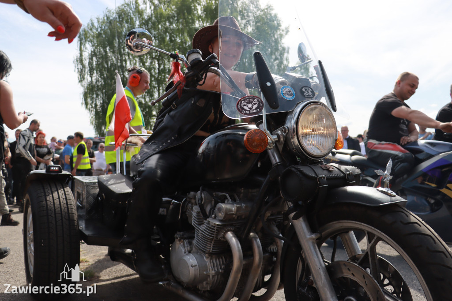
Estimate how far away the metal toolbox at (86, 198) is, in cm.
314.3
